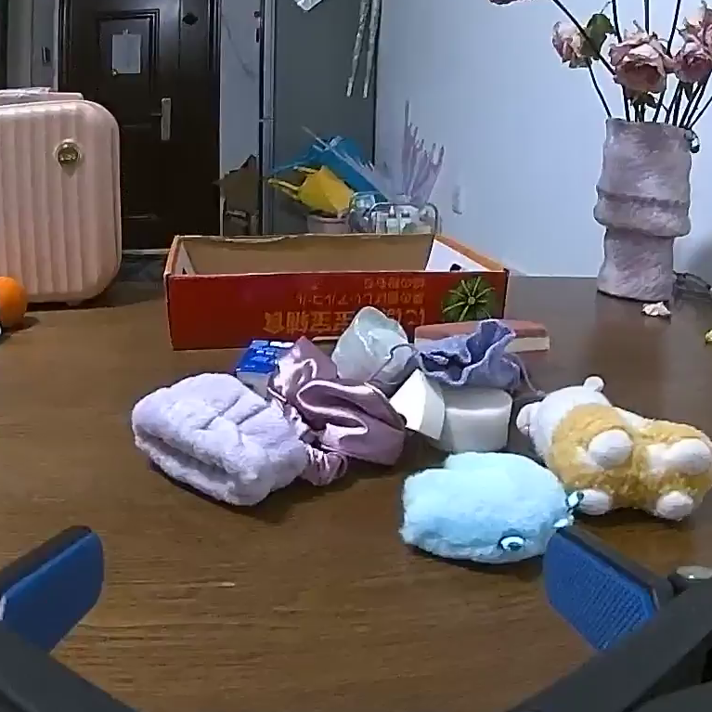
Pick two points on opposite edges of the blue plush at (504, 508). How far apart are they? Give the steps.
Physical size ≈ 8.3 cm
Edge pixels: (403, 508), (568, 508)
Size in pixels = 568 - 403 = 165 px
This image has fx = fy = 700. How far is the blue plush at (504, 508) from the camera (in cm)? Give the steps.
Depth = focal length × physical size / size in pixels = 700 × 8.3 / 165 = 35.2 cm
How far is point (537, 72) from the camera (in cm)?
156.3
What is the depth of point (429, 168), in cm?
245.3
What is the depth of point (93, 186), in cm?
71.9
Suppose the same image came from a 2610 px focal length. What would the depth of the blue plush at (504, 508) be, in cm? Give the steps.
Depth = focal length × physical size / size in pixels = 2610 × 8.3 / 165 = 131.3 cm
